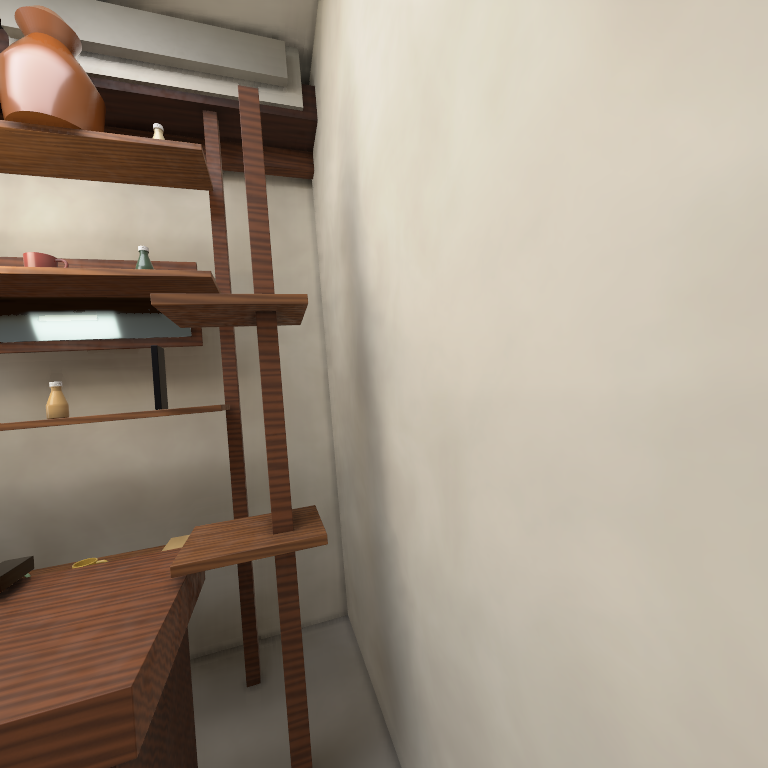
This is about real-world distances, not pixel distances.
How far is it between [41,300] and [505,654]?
1.971 metres

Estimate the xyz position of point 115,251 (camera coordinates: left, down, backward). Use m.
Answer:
(1.357, -0.670, -1.765)

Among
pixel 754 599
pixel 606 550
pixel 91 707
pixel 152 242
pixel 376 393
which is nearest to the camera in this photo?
pixel 754 599

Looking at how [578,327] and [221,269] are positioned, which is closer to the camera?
[578,327]

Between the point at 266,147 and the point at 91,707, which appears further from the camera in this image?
the point at 266,147

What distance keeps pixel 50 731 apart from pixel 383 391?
2.948 feet

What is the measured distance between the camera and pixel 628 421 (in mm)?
332

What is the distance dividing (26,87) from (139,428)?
134.8cm

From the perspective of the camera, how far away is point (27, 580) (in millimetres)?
1010

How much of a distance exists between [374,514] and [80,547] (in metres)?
1.497

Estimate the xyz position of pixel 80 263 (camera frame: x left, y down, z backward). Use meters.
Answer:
(1.290, -0.512, -1.485)

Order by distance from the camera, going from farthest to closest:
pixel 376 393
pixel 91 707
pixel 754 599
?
pixel 376 393, pixel 91 707, pixel 754 599

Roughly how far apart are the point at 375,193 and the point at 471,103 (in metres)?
0.499

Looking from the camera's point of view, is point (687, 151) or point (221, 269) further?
point (221, 269)

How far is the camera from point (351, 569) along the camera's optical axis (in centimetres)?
180.7

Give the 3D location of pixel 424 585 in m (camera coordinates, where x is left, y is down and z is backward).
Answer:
(-0.100, 0.496, -0.859)

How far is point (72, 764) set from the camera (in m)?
0.557

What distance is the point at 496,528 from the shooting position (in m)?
0.551

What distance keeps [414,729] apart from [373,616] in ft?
1.375

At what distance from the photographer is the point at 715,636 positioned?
0.910ft

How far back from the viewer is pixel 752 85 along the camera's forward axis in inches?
9.17

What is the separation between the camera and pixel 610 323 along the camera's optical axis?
0.342m

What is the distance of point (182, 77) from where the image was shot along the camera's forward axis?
1.557m
